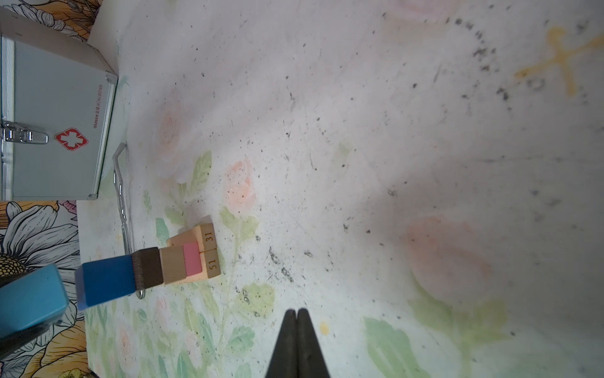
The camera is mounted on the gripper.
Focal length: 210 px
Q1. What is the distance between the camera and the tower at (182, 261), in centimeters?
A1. 19.4 centimeters.

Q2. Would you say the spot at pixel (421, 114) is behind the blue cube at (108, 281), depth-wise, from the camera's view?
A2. No.

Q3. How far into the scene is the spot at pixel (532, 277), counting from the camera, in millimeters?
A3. 90 millimeters.

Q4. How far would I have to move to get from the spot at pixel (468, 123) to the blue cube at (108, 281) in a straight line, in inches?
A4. 9.9 inches.

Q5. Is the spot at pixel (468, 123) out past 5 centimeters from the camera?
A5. Yes.

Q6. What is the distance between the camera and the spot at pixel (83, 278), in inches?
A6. 6.0 inches.

